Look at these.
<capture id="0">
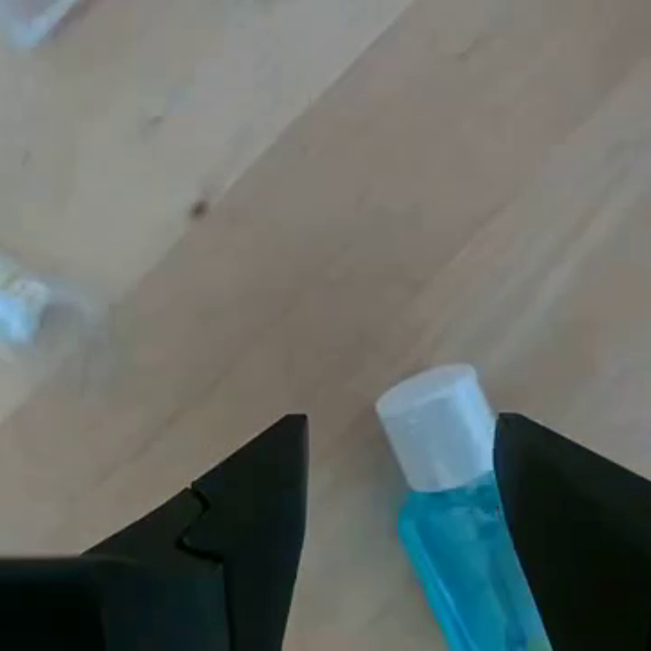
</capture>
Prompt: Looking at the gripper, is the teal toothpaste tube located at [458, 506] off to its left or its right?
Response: right

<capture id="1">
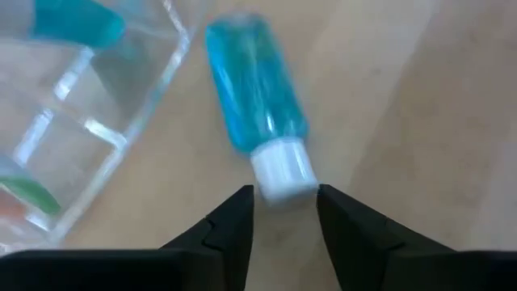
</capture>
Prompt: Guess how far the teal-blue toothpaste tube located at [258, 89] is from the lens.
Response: 3.9 inches

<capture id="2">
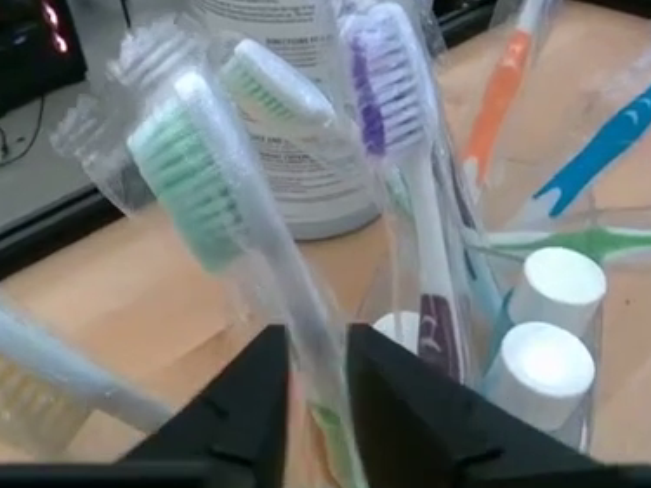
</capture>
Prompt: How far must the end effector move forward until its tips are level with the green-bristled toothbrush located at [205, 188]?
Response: 0.5 inches

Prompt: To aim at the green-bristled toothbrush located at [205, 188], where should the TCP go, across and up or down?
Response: left by 0.8 inches; up by 1.1 inches

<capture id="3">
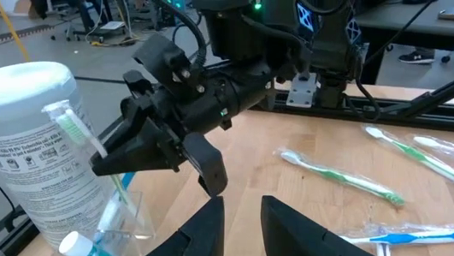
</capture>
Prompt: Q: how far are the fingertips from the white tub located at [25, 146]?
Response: 9.0 inches

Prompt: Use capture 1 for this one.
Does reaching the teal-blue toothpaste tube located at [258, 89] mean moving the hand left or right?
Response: left

